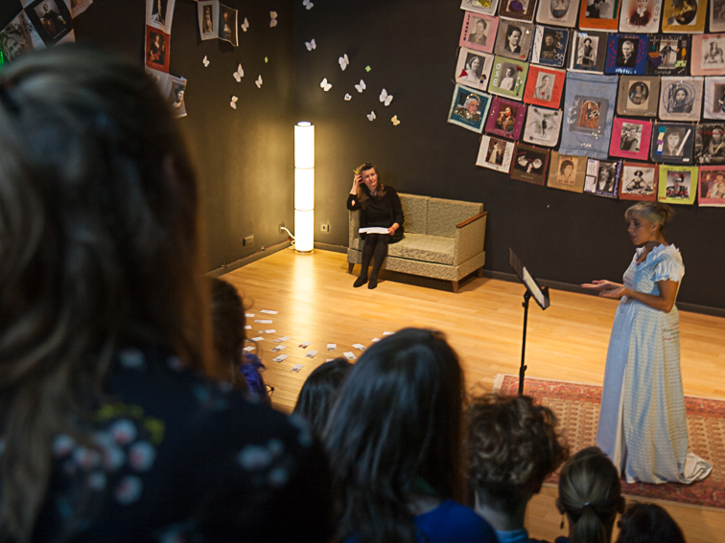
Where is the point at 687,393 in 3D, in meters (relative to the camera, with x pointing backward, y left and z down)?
(-4.72, -2.21, 0.83)

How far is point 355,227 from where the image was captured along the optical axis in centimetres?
709

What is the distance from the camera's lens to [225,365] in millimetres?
1800

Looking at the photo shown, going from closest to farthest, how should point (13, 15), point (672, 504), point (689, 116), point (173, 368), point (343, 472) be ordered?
point (173, 368) < point (343, 472) < point (672, 504) < point (13, 15) < point (689, 116)

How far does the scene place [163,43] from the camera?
5.91 metres

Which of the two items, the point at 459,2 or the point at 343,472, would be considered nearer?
the point at 343,472

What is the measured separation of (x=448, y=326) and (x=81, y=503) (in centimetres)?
534

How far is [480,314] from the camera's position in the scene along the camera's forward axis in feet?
20.0

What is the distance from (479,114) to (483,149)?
347 millimetres

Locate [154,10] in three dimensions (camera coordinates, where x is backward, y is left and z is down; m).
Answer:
(-5.77, 1.74, -2.19)

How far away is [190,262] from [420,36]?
22.0 feet

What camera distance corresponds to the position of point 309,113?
25.2ft

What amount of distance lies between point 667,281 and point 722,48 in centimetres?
323

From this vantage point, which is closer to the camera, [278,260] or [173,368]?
[173,368]

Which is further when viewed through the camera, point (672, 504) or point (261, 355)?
point (261, 355)

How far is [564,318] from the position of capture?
6011 millimetres

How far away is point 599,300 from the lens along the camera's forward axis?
256 inches

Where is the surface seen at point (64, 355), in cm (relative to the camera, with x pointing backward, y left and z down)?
(-57, 25, 7)

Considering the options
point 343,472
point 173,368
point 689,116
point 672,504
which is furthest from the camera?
point 689,116

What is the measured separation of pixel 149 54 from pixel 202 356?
570cm

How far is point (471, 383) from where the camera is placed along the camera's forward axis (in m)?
4.81

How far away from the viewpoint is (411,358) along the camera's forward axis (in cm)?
129

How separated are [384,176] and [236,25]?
84.0 inches
